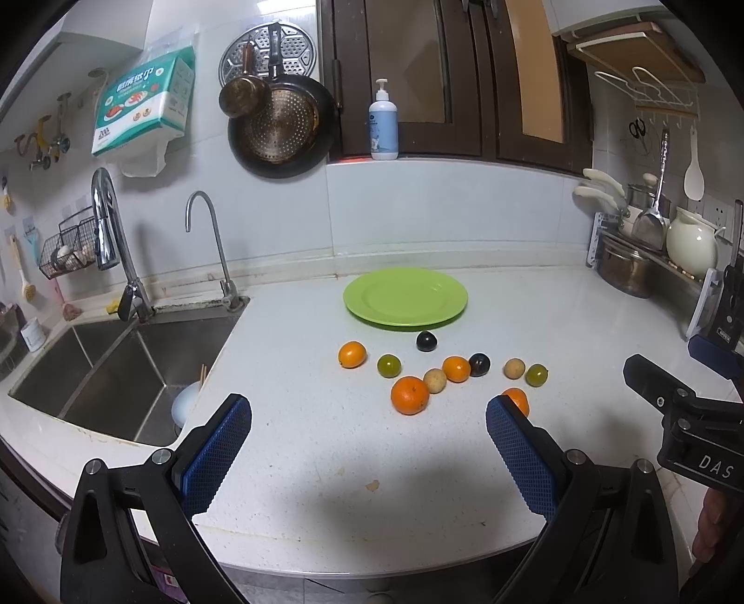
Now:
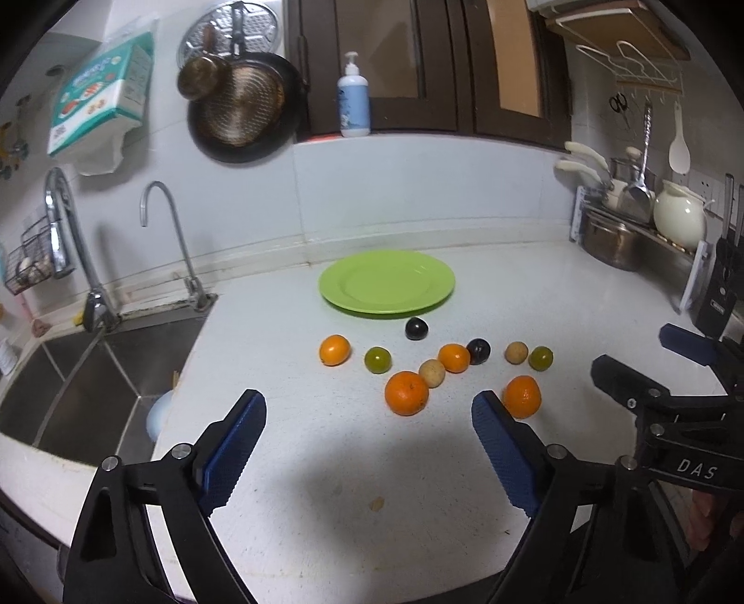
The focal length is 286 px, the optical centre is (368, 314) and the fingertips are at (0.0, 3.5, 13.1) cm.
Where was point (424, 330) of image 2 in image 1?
[433, 342]
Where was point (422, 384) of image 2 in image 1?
[424, 388]
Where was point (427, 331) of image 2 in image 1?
[435, 343]
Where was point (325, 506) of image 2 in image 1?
[328, 483]
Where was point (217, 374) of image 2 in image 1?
[241, 370]
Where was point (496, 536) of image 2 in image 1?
[473, 525]
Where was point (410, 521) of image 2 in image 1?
[399, 503]
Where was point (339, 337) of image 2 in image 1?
[357, 344]
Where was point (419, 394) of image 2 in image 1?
[420, 396]
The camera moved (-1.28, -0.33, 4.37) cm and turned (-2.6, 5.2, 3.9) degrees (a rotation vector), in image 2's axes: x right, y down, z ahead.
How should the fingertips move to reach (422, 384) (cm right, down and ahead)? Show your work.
Same point in image 1: (424, 388)
Lens distortion: small
With the camera's turn undone = (424, 388) rotated by (2.6, -5.2, -3.9) degrees = (401, 370)
Shift in x = 401 − 422 = -21 px
Pixels from centre = 401 − 368 = 33 px
Depth = (focal length × move right − pixels from centre × move ahead) ÷ shift = (286 × (-1.28) − 33 × 4.37) ÷ (-21) = (-366.08 − 144.21) ÷ (-21) = -510.29 ÷ (-21) = 24.3 cm
Right of the camera ≈ 4.8 cm
Down from the camera ≈ 6.1 cm
Offset = (right, down, depth) − fingertips = (4.8, 6.1, 24.3) − (0.0, 3.5, 13.1) = (4.8, 2.6, 11.2) cm
Would closing now pinch that exact spot? no
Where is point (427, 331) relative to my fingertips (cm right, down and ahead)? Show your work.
Same point in image 1: (435, 343)
Lens distortion: too large to triangulate
Depth by eye ≈ 34.5 cm
Right of the camera = (x − centre x) × depth ÷ focal length = (427 − 368) × 34.5 ÷ 286 = 7.1 cm
Down from the camera = (y − centre y) × depth ÷ focal length = (331 − 314) × 34.5 ÷ 286 = 2.1 cm
Offset = (right, down, depth) − fingertips = (7.1, 2.1, 34.5) − (0.0, 3.5, 13.1) = (7.1, -1.4, 21.4) cm
Would closing now pinch that exact spot? no
